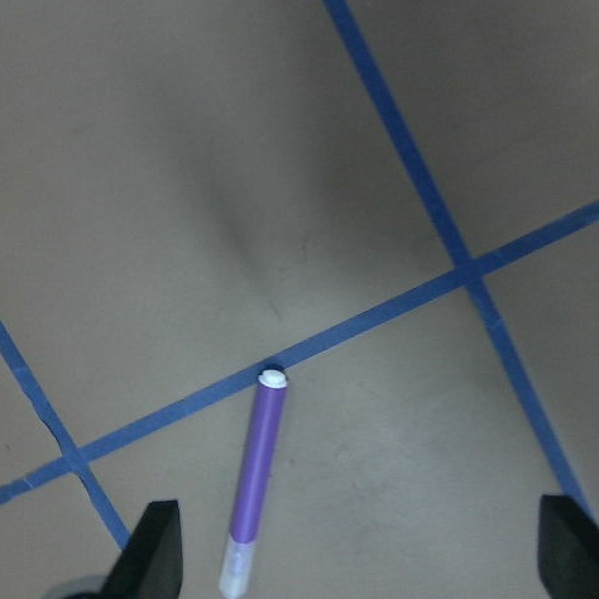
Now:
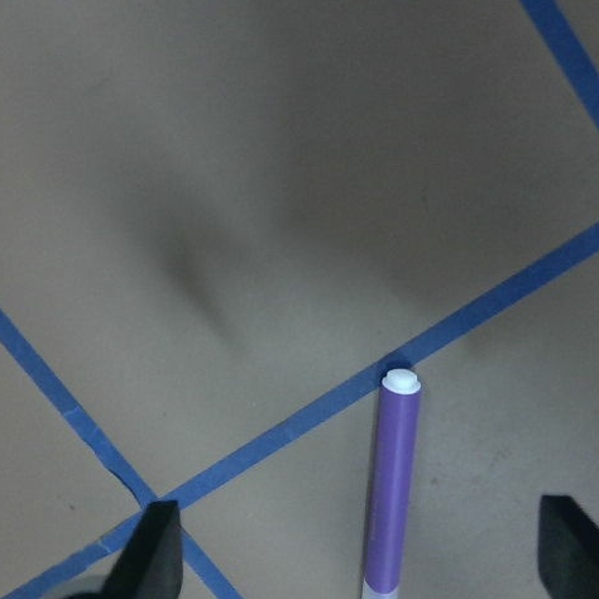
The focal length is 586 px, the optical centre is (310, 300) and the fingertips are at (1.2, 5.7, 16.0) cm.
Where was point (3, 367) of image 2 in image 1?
out of view
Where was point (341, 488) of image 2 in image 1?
[221, 458]
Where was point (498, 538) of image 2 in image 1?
[336, 513]
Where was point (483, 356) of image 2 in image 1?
[337, 368]
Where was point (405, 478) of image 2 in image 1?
[267, 453]
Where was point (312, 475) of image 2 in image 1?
[200, 445]
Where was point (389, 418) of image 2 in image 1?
[260, 405]
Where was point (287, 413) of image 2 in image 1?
[186, 393]
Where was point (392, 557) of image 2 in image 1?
[251, 517]
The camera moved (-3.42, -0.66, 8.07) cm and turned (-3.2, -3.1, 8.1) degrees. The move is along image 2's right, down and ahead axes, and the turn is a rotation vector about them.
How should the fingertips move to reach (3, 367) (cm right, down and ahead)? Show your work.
Same point in image 1: out of view, so can't triangulate
Depth ≈ 24.6 cm
Right of the camera = (x − centre x) × depth / focal length = (3 − 310) × 24.6 / 586 = -12.9 cm
Down from the camera = (y − centre y) × depth / focal length = (367 − 300) × 24.6 / 586 = 2.8 cm
From the fingertips = (right, down, depth) − fingertips = (-12.9, 2.8, 24.6) − (1.2, 5.7, 16.0) = (-14.1, -2.9, 8.6) cm
Between the fingers? no
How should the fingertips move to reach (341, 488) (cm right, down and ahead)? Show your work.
Same point in image 1: (221, 458)
Lens distortion: small
Without the rotation = (221, 458) rotated by (3.2, 3.1, -8.1) degrees = (274, 431)
Parallax in x = 274 − 341 = -67 px
Pixels from centre = 274 − 310 = -36 px
Depth = (focal length × move right − pixels from centre × move ahead) / parallax = (586 × (-3.42) − (-36) × 8.07) / (-67) = (-2004.12 − (-290.52)) / (-67) = -1713.6 / (-67) = 25.6 cm
Right of the camera = (x − centre x) × depth / focal length = (341 − 310) × 25.6 / 586 = 1.4 cm
Down from the camera = (y − centre y) × depth / focal length = (488 − 300) × 25.6 / 586 = 8.2 cm
From the fingertips = (right, down, depth) − fingertips = (1.4, 8.2, 25.6) − (1.2, 5.7, 16.0) = (0.2, 2.5, 9.6) cm
Between the fingers? no
